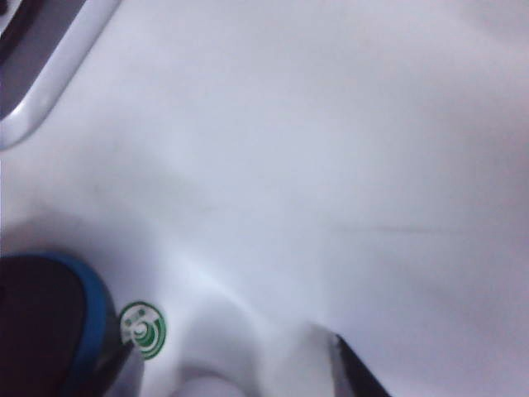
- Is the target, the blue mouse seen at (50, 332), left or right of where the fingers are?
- Left, no doubt.
